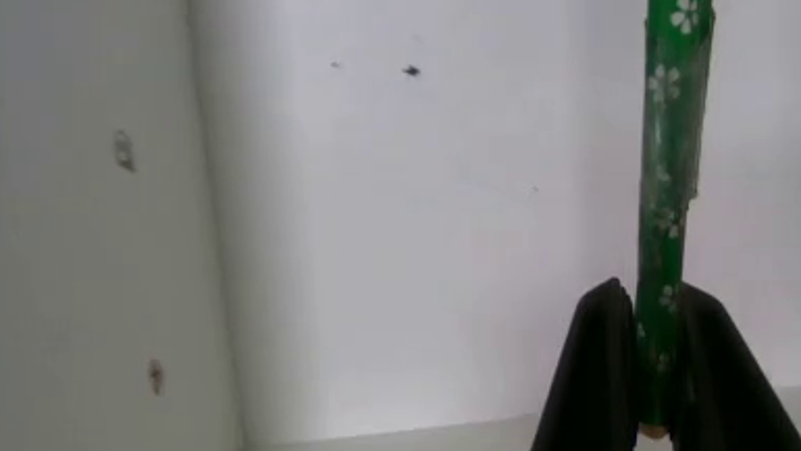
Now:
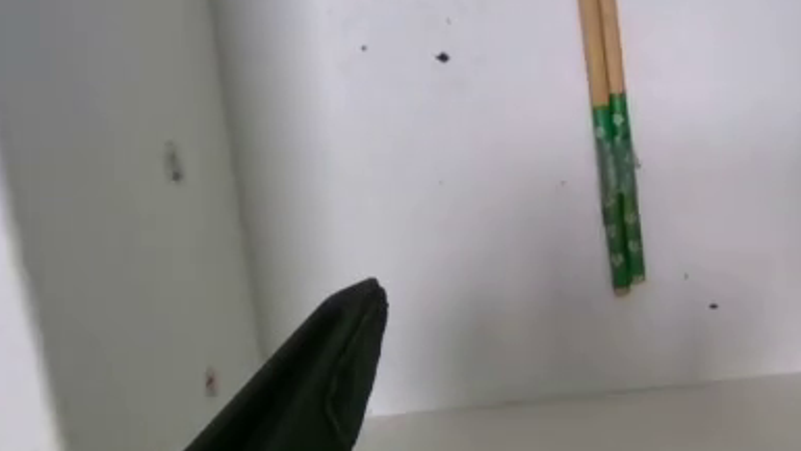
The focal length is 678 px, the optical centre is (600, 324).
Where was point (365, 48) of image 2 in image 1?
[336, 66]
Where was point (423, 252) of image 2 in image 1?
[394, 266]
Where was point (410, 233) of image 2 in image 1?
[381, 247]
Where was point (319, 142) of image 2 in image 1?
[291, 159]
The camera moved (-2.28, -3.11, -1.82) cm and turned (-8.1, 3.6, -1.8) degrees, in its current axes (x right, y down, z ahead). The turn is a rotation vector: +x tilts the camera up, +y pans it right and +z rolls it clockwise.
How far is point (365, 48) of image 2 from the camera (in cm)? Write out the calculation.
Match in image 1: (336, 66)
Lens distortion: small
With the camera's turn undone = (336, 66) rotated by (8.1, -3.6, 1.8) degrees = (276, -70)
Shift in y = -70 - 48 = -118 px
Pixels from centre = -70 - 324 = -394 px
Depth = (focal length * move down - pixels from centre * move ahead) / shift = (678 * (-3.11) - (-394) * (-1.82)) / (-118) = (-2108.58 - 717.08) / (-118) = -2825.66 / (-118) = 23.9 cm
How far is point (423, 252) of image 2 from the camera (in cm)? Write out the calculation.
Match in image 1: (394, 266)
Lens distortion: small
With the camera's turn undone = (394, 266) rotated by (8.1, -3.6, 1.8) degrees = (345, 158)
Shift in y = 158 - 252 = -94 px
Pixels from centre = 158 - 324 = -166 px
Depth = (focal length * move down - pixels from centre * move ahead) / shift = (678 * (-3.11) - (-166) * (-1.82)) / (-94) = (-2108.58 - 302.12) / (-94) = -2410.7 / (-94) = 25.6 cm
